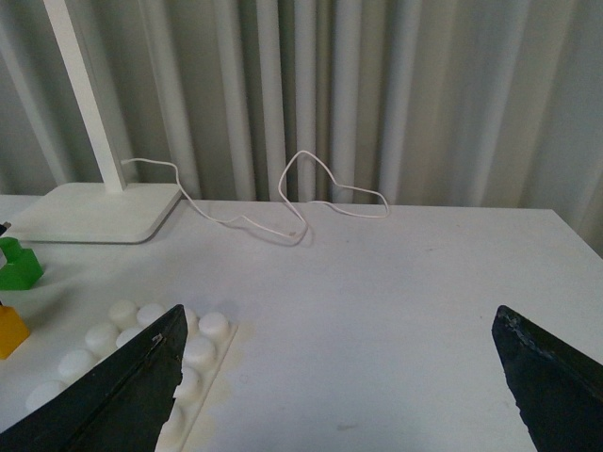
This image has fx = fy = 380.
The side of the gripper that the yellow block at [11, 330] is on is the left.
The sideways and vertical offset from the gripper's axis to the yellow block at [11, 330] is 280 mm to the left and 185 mm down.
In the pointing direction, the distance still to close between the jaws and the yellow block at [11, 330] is 178 mm.
